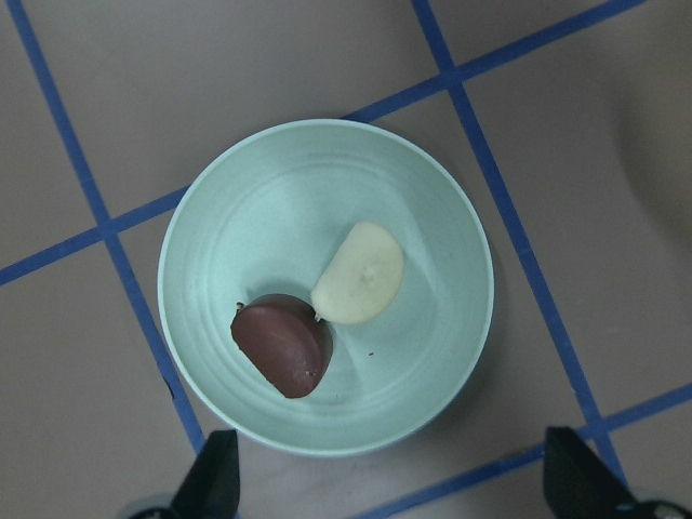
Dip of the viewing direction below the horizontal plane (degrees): 86
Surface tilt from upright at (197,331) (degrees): 51
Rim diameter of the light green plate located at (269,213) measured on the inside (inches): 8
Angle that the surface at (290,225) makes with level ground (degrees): 2
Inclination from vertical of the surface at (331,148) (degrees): 47
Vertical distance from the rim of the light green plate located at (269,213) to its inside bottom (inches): 1
